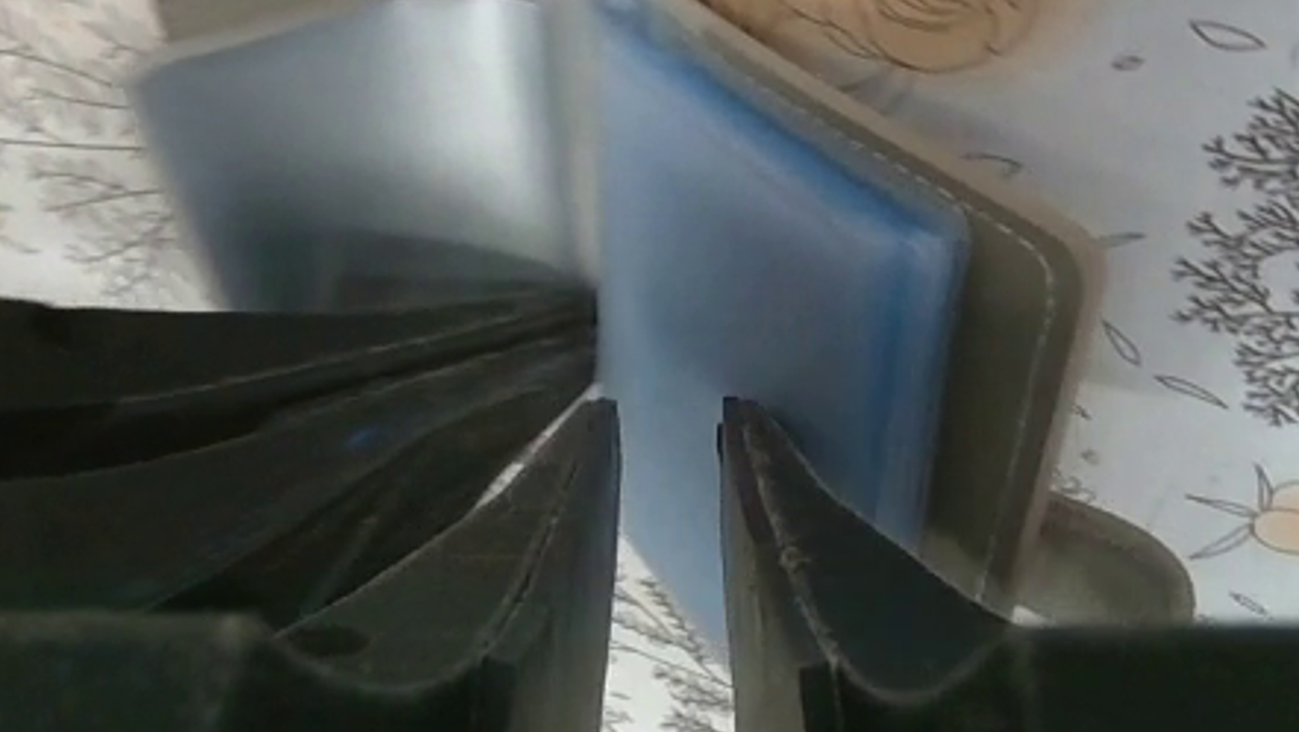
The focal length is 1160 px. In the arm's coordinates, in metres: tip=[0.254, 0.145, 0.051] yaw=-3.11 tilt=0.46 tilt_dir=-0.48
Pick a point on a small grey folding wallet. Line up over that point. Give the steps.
Small grey folding wallet: at (377, 104)
Going straight down, the gripper lands at: (705, 366)
Offset right in the image ≈ -0.059 m
Offset up in the image ≈ 0.022 m
Image right, in the arm's axes = (cos(yaw), sin(yaw)) = (cos(-3.11), sin(-3.11)) = (-1.000, -0.032)
Image up, in the arm's axes = (-sin(yaw), cos(yaw)) = (0.032, -1.000)
Move = offset right * image right + offset up * image up = -0.059 * (-1.000, -0.032) + 0.022 * (0.032, -1.000) = (0.060, -0.020) m
Goal = tip + move = (0.254, 0.145) + (0.060, -0.020) = (0.314, 0.125) m
Distance to move = sqrt(0.060^2 + (-0.020)^2) = 0.063 m
Lined up before the move (within 0.02 m)? 0.063 >= 0.02, so no
